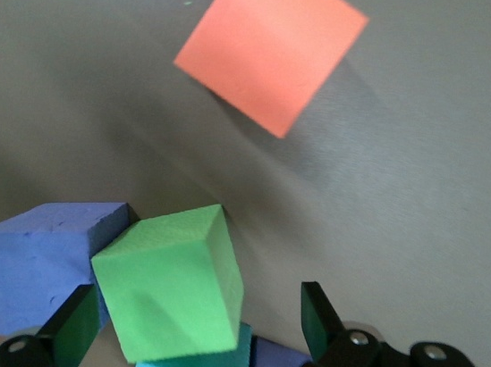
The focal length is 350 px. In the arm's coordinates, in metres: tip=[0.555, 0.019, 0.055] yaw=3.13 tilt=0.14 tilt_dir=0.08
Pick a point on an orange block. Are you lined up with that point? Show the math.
Orange block: at (275, 32)
Where the gripper would land: (200, 287)
Gap right in the image ≈ 0.034 m
Gap up in the image ≈ 0.114 m
Image right, in the arm's axes = (cos(yaw), sin(yaw)) = (cos(3.13), sin(3.13)) = (-1.000, 0.012)
Image up, in the arm's axes = (-sin(yaw), cos(yaw)) = (-0.012, -1.000)
Move = gap right × image right + gap up × image up = 0.034 × (-1.000, 0.012) + 0.114 × (-0.012, -1.000) = (-0.035, -0.114) m
Target = tip + move = (0.555, 0.019) + (-0.035, -0.114) = (0.520, -0.095) m
Distance to move = √((-0.035)² + (-0.114)²) = 0.119 m
Lined up (within 0.02 m)? 0.119 ≥ 0.02, so no
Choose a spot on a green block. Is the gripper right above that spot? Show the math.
Green block: at (168, 276)
Where the gripper would land: (200, 287)
Gap right in the image ≈ -0.016 m
Gap up in the image ≈ 0.005 m
Image right, in the arm's axes = (cos(yaw), sin(yaw)) = (cos(3.13), sin(3.13)) = (-1.000, 0.012)
Image up, in the arm's axes = (-sin(yaw), cos(yaw)) = (-0.012, -1.000)
Move = gap right × image right + gap up × image up = -0.016 × (-1.000, 0.012) + 0.005 × (-0.012, -1.000) = (0.016, -0.005) m
Target = tip + move = (0.555, 0.019) + (0.016, -0.005) = (0.571, 0.014) m
Distance to move = √(0.016² + (-0.005)²) = 0.017 m
Lined up (within 0.02 m)? 0.017 < 0.02, so yes
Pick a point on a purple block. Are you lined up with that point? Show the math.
Purple block: at (37, 254)
Where the gripper would land: (200, 287)
Gap right in the image ≈ -0.086 m
Gap up in the image ≈ 0.011 m
Image right, in the arm's axes = (cos(yaw), sin(yaw)) = (cos(3.13), sin(3.13)) = (-1.000, 0.012)
Image up, in the arm's axes = (-sin(yaw), cos(yaw)) = (-0.012, -1.000)
Move = gap right × image right + gap up × image up = -0.086 × (-1.000, 0.012) + 0.011 × (-0.012, -1.000) = (0.086, -0.012) m
Target = tip + move = (0.555, 0.019) + (0.086, -0.012) = (0.641, 0.007) m
Distance to move = √(0.086² + (-0.012)²) = 0.087 m
Lined up (within 0.02 m)? 0.087 ≥ 0.02, so no
